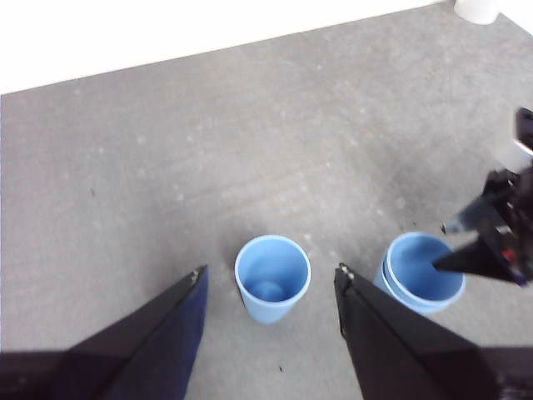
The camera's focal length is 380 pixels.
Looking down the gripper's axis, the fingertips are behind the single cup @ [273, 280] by 33.1 cm.
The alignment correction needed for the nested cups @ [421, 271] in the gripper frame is 17.8 cm right and 16.9 cm down.
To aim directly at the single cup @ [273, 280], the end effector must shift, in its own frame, down.
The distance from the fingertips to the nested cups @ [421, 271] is 38.3 cm.
